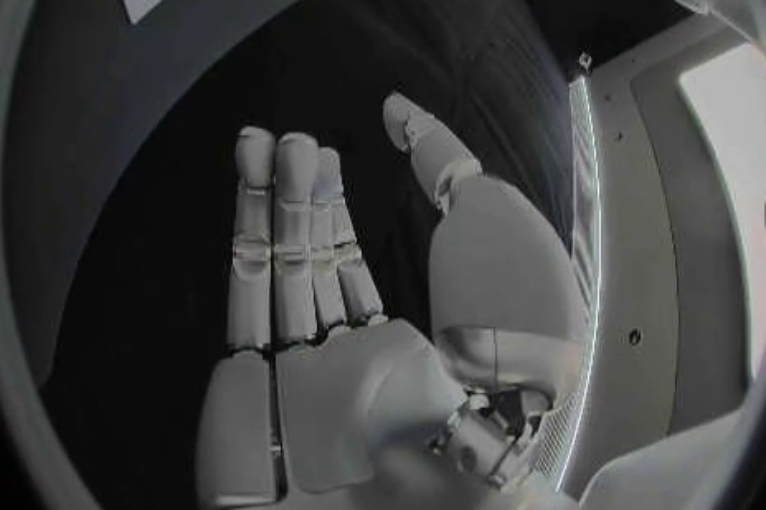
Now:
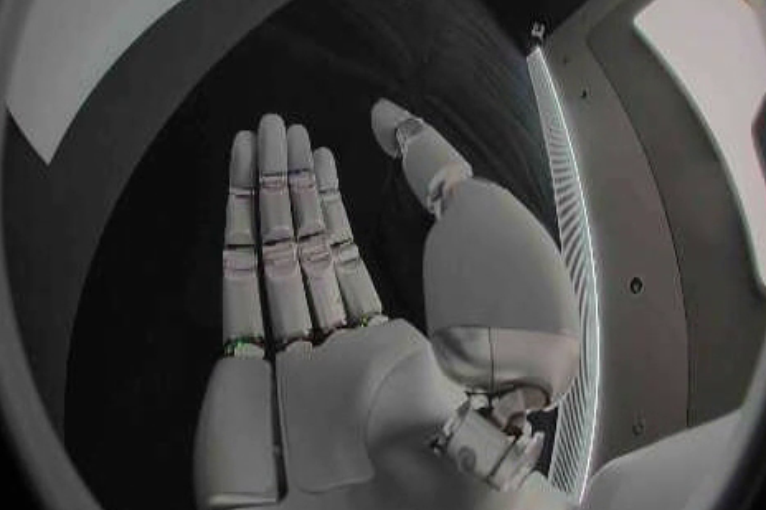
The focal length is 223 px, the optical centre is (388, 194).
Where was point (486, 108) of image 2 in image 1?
[523, 121]
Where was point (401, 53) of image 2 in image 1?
[452, 46]
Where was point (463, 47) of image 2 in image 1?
[510, 56]
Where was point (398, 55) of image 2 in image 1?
[449, 46]
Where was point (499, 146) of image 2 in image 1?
[529, 161]
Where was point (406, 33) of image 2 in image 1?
[459, 28]
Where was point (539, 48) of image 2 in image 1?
[583, 78]
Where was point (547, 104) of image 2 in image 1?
[581, 136]
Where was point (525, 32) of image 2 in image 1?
[572, 59]
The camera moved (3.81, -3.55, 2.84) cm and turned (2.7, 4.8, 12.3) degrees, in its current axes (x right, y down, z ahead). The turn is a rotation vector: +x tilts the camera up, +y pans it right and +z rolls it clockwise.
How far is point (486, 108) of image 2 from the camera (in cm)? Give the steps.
Same point in image 1: (523, 121)
Lens distortion: too large to triangulate
Depth by eye ≈ 124.7 cm
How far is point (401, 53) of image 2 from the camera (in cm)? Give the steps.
Same point in image 1: (452, 46)
Lens distortion: too large to triangulate
Depth by eye ≈ 97.6 cm
